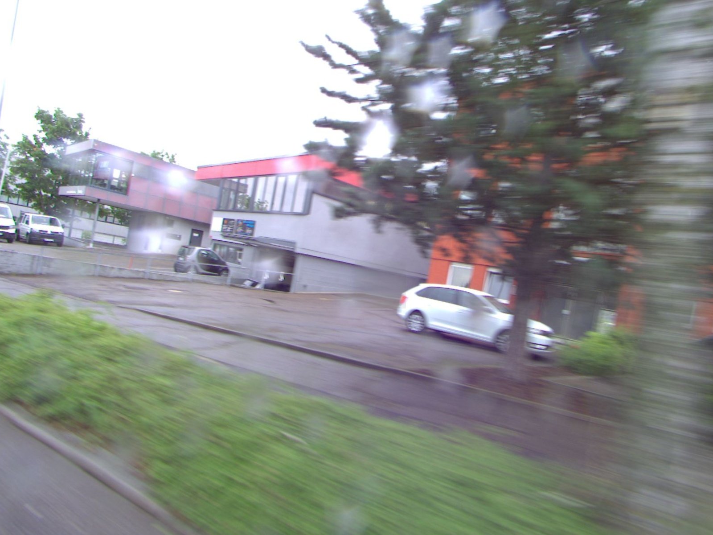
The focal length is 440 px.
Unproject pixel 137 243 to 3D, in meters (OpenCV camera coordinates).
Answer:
(-17.82, -1.87, 36.25)

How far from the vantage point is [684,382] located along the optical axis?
6.88ft

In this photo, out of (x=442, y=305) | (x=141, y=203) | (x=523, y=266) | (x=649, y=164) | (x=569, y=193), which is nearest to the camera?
(x=649, y=164)

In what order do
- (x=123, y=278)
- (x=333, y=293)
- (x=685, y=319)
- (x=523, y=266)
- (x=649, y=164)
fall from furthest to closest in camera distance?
(x=333, y=293) > (x=123, y=278) > (x=523, y=266) > (x=649, y=164) > (x=685, y=319)

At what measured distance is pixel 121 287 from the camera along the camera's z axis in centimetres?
1340

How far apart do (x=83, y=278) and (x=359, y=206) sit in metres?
11.2

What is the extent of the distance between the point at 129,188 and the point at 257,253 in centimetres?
1435

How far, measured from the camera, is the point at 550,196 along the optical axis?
5.77 metres

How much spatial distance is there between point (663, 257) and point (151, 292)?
13261 mm

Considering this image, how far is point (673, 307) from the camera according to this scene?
86.1 inches

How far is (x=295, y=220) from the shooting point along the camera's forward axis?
20.9 m

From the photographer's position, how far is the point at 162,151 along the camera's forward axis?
4463 centimetres

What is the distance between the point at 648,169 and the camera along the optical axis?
2408 mm

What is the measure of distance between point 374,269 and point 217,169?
12305mm

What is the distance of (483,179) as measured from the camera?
4906 mm

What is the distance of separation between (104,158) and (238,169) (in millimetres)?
12958

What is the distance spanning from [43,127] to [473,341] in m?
39.1

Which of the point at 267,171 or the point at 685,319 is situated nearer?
the point at 685,319

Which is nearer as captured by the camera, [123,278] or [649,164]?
[649,164]

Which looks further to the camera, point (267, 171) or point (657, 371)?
point (267, 171)

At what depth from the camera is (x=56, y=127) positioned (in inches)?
1495

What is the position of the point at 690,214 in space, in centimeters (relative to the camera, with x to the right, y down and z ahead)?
(173, -27, 226)

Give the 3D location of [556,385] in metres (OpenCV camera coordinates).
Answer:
(3.21, 1.82, 6.93)
